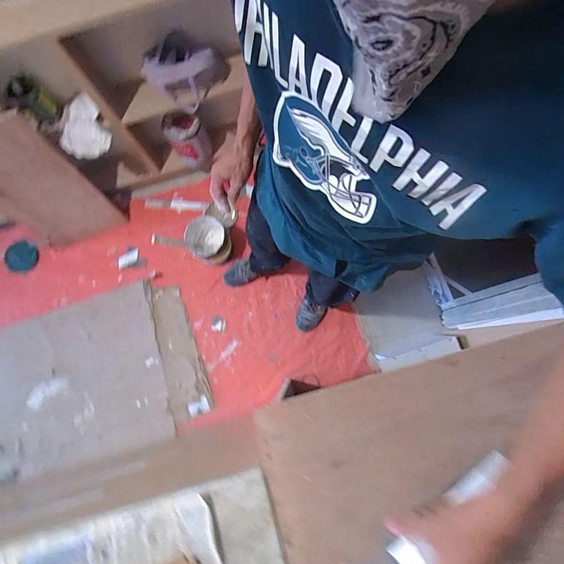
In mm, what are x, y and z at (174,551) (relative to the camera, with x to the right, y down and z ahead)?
(-160, 401, 477)

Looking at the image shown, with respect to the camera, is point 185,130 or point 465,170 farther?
point 185,130

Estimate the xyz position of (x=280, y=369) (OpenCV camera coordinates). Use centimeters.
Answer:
(-0.5, 37.1, 136.5)

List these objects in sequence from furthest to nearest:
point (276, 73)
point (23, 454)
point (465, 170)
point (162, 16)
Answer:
point (23, 454) → point (162, 16) → point (276, 73) → point (465, 170)

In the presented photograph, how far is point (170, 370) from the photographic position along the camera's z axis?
1.419 m

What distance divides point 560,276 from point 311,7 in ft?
0.945

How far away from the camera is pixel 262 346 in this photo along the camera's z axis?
141.1 cm

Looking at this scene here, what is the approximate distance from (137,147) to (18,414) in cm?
125.1

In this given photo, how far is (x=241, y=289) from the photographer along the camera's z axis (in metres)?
1.482

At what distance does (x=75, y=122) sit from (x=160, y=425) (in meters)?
1.255

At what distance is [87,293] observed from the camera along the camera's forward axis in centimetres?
157.8

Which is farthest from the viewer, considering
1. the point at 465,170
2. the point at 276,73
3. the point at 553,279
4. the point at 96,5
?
the point at 96,5

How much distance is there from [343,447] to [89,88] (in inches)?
52.95

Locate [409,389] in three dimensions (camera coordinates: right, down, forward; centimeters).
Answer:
(19.8, 16.8, 50.0)

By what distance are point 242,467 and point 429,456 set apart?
2.874 feet

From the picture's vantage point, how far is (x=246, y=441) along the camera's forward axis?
47.58 inches

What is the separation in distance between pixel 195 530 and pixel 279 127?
58.0 centimetres

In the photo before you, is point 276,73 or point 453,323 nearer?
point 276,73

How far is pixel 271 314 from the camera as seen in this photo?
1.447 m

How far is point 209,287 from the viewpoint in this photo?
149.6 cm

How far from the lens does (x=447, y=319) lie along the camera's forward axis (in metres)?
1.281

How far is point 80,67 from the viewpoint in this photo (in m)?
1.028

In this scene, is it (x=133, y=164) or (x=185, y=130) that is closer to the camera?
(x=185, y=130)
